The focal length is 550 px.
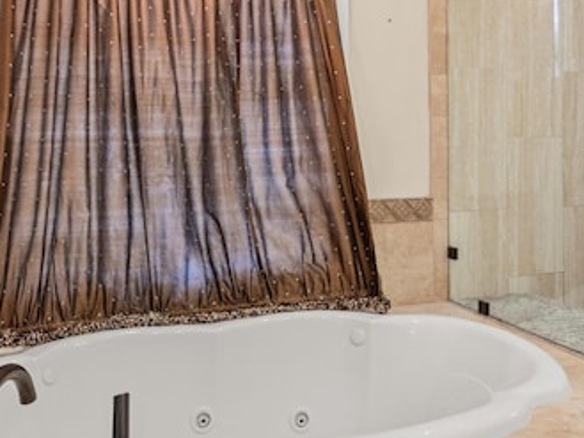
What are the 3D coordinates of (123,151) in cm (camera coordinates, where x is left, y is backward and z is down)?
(61, -192, -24)

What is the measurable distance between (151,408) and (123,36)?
1325 millimetres

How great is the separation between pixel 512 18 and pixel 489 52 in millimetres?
157

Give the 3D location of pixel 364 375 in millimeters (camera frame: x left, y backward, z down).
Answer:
(-265, -2131, 589)

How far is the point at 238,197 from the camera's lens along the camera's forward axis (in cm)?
209

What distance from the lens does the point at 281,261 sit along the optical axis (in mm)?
2168

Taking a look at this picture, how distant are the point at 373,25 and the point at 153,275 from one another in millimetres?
1400

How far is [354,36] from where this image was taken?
2338mm

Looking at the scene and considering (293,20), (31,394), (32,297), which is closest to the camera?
(31,394)

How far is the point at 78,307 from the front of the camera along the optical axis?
1.87 meters

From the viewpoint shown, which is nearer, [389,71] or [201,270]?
[201,270]

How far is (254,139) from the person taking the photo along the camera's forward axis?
2.11m

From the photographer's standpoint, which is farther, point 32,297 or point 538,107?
point 538,107

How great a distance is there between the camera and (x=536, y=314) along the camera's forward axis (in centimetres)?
235

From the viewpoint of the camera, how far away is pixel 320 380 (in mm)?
2114

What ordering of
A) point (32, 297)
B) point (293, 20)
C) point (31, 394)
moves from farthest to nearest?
point (293, 20), point (32, 297), point (31, 394)

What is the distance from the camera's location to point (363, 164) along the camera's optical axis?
7.83 ft

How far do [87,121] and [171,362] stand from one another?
2.96 feet

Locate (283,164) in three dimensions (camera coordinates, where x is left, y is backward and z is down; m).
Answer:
(0.04, -2.16, -0.22)

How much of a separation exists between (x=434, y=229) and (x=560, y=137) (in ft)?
2.06

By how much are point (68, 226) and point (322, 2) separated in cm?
131

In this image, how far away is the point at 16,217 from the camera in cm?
180

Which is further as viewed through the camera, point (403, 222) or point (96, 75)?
point (403, 222)
